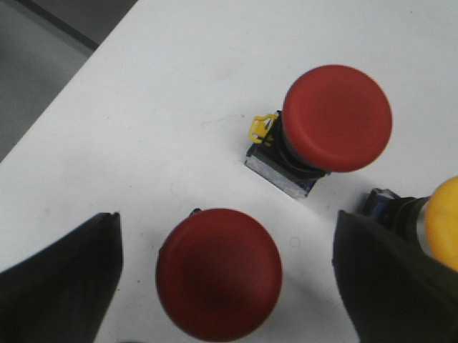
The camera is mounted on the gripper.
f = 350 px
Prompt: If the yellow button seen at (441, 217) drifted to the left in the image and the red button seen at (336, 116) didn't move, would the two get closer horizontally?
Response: yes

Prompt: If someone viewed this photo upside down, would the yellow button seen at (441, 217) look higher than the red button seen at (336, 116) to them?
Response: yes

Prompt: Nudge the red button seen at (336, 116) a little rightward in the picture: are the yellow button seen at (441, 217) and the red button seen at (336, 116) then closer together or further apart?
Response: closer together

